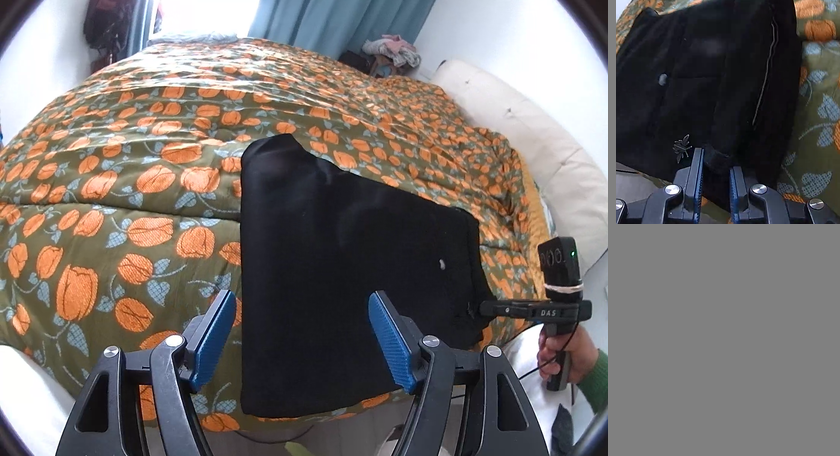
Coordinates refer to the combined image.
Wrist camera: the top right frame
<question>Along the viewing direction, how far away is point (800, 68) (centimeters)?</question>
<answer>Approximately 15.0 cm.</answer>
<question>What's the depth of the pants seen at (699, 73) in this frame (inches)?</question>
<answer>Approximately 6.4 in.</answer>
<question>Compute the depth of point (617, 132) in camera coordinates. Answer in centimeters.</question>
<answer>Approximately 20.9 cm.</answer>
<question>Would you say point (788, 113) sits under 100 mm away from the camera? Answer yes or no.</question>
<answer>No.</answer>
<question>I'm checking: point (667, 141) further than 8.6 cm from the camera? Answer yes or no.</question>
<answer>Yes.</answer>
